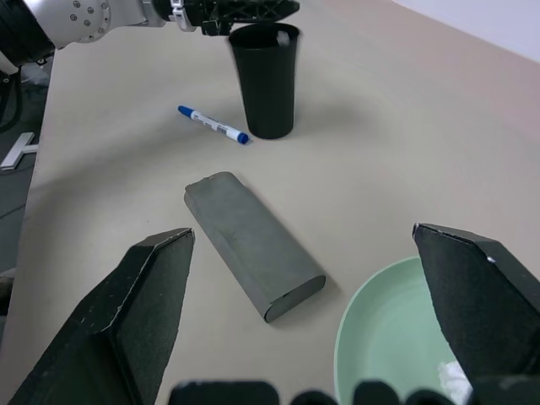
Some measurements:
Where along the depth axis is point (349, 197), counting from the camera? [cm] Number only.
33.2
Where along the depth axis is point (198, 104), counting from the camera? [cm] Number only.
46.5
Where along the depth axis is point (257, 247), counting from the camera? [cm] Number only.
27.2
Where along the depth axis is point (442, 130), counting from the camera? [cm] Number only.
40.2
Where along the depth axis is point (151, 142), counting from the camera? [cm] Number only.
41.2
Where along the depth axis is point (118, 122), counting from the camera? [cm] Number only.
44.6
